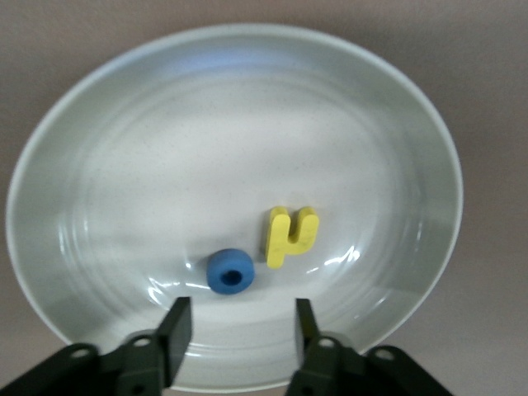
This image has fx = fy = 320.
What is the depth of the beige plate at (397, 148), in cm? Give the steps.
Physical size ≈ 18.4 cm
Edge pixels: (25, 294), (441, 118)
Size in the image = √((441 - 25)² + (294 - 118)²) = 452 px
Distance from the camera = focal length × physical size / size in the image = 320 × 18.4 / 452 = 13.0 cm
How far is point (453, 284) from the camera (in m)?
0.212
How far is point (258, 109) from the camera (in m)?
0.133
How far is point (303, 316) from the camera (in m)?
0.136
